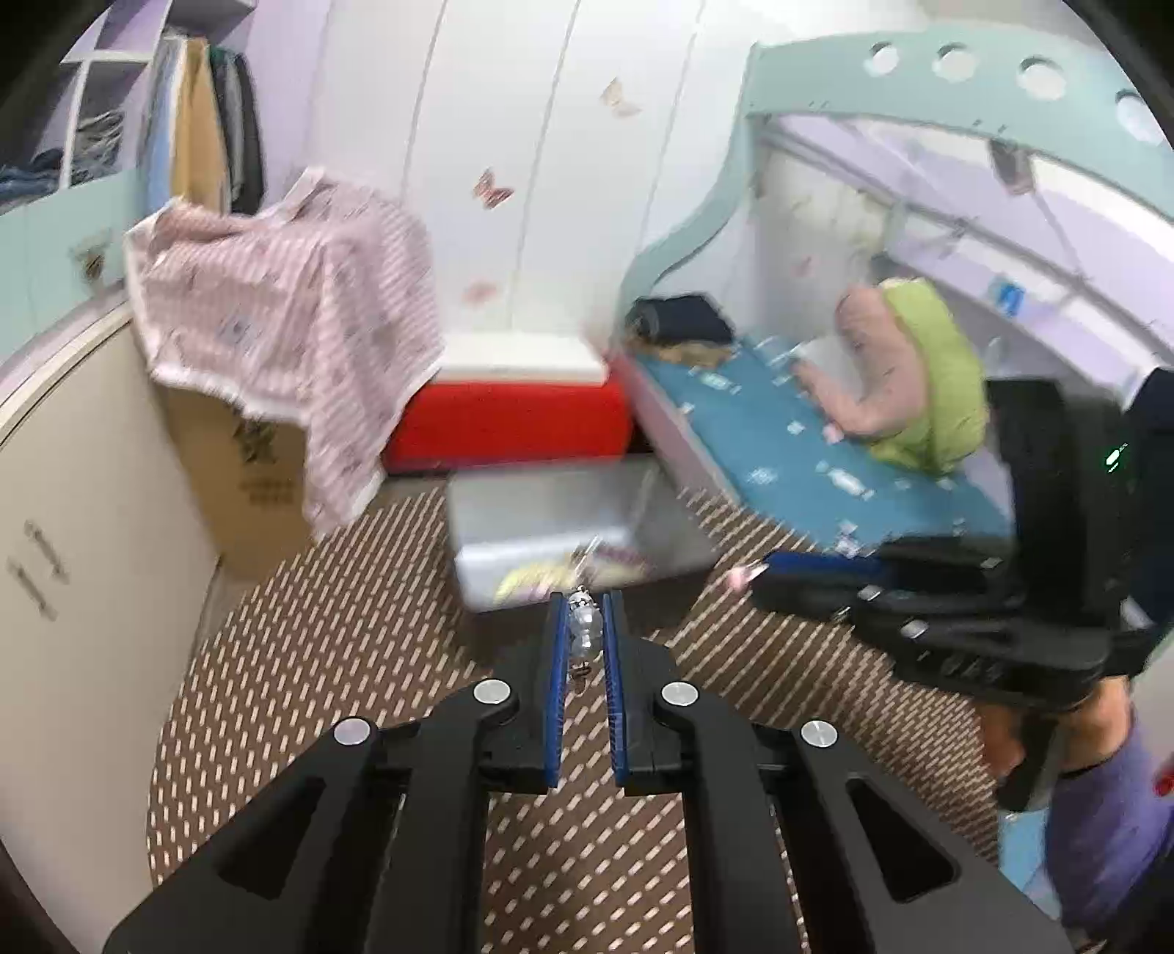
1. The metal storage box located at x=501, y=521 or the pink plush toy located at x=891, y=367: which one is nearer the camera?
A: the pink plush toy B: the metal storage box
B
